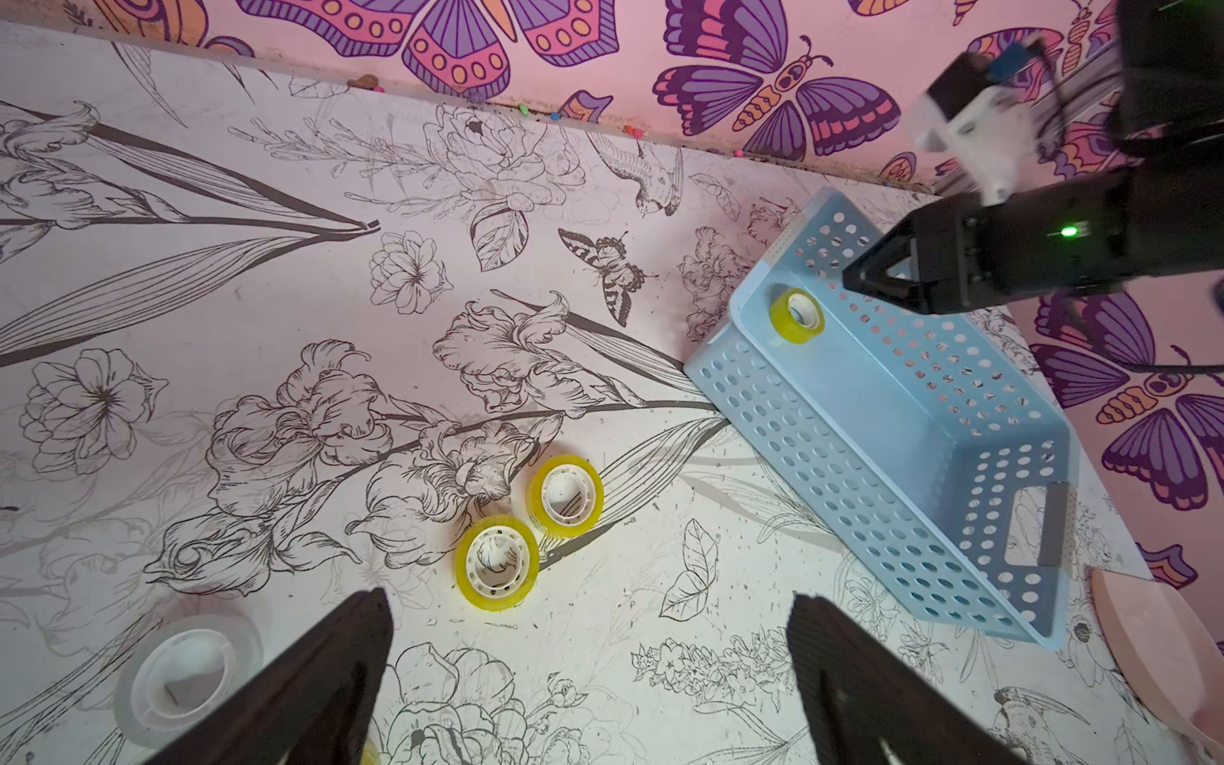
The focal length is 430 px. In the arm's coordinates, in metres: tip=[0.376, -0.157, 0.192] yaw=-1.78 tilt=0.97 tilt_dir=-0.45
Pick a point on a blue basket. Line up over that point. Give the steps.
Blue basket: at (894, 418)
Where the gripper would land: (491, 609)
Error right in the image ≈ 0.376 m
Error up in the image ≈ 0.154 m
Image right, in the arm's axes = (cos(yaw), sin(yaw)) = (cos(-1.78), sin(-1.78)) = (-0.208, -0.978)
Image up, in the arm's axes = (-sin(yaw), cos(yaw)) = (0.978, -0.208)
Move = error right × image right + error up × image up = 0.376 × (-0.208, -0.978) + 0.154 × (0.978, -0.208) = (0.072, -0.400) m
Target = tip + move = (0.376, -0.157) + (0.072, -0.400) = (0.448, -0.557) m
Distance to move = √(0.072² + (-0.400)²) = 0.406 m
Lined up before the move (within 0.02 m)? 0.406 ≥ 0.02, so no
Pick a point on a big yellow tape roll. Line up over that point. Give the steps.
Big yellow tape roll: at (499, 551)
Where the gripper would land: (491, 609)
Error right in the image ≈ 0.004 m
Error up in the image ≈ 0.028 m
Image right, in the arm's axes = (cos(yaw), sin(yaw)) = (cos(-1.78), sin(-1.78)) = (-0.208, -0.978)
Image up, in the arm's axes = (-sin(yaw), cos(yaw)) = (0.978, -0.208)
Move = error right × image right + error up × image up = 0.004 × (-0.208, -0.978) + 0.028 × (0.978, -0.208) = (0.027, -0.010) m
Target = tip + move = (0.376, -0.157) + (0.027, -0.010) = (0.403, -0.167) m
Distance to move = √(0.027² + (-0.010)²) = 0.029 m
Lined up before the move (within 0.02 m)? 0.029 ≥ 0.02, so no
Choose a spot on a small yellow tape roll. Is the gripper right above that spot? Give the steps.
Small yellow tape roll: at (797, 314)
Where the gripper would land: (491, 609)
Error right in the image ≈ 0.270 m
Error up in the image ≈ 0.237 m
Image right, in the arm's axes = (cos(yaw), sin(yaw)) = (cos(-1.78), sin(-1.78)) = (-0.208, -0.978)
Image up, in the arm's axes = (-sin(yaw), cos(yaw)) = (0.978, -0.208)
Move = error right × image right + error up × image up = 0.270 × (-0.208, -0.978) + 0.237 × (0.978, -0.208) = (0.176, -0.313) m
Target = tip + move = (0.376, -0.157) + (0.176, -0.313) = (0.552, -0.470) m
Distance to move = √(0.176² + (-0.313)²) = 0.359 m
Lined up (within 0.02 m)? 0.359 ≥ 0.02, so no
